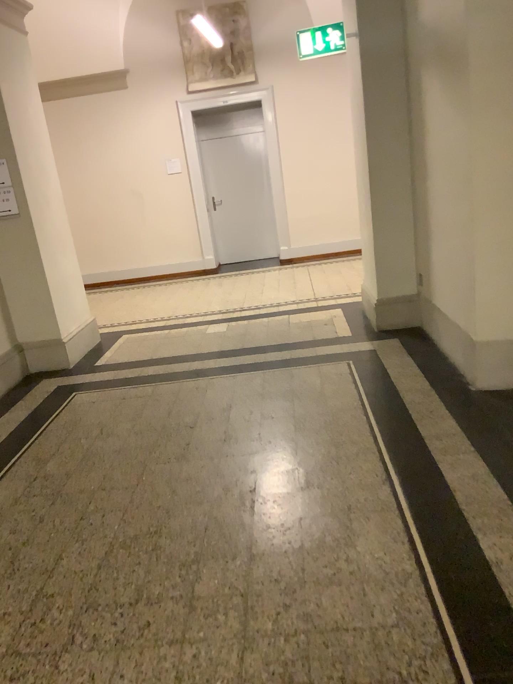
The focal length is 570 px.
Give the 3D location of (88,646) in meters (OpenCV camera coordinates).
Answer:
(-0.55, 1.02, 1.85)

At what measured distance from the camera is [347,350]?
4.30 metres

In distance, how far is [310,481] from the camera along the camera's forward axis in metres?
2.63

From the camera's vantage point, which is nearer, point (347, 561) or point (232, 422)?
point (347, 561)

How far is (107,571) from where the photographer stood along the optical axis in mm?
2193

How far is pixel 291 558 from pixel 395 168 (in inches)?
128

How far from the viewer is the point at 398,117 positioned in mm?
4270

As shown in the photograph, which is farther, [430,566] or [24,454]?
[24,454]

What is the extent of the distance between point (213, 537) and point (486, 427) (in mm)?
1477

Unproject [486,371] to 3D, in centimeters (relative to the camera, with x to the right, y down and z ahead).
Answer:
(132, 21, 322)

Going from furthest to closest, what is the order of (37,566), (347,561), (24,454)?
(24,454) > (37,566) > (347,561)

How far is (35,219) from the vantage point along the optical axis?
15.2 feet

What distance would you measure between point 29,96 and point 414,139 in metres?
3.10

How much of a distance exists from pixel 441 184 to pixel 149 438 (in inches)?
93.4

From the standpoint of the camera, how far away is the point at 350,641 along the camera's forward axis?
1724mm

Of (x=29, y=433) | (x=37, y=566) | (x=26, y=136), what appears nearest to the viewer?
(x=37, y=566)

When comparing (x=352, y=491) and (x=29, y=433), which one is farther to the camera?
(x=29, y=433)

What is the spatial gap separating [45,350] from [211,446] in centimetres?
237

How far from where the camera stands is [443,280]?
12.4 feet

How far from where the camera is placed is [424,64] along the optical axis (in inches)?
137

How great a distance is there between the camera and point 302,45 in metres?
4.35

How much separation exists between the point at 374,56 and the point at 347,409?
2.62 m

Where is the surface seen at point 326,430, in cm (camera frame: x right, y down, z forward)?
(39, 52, 310)
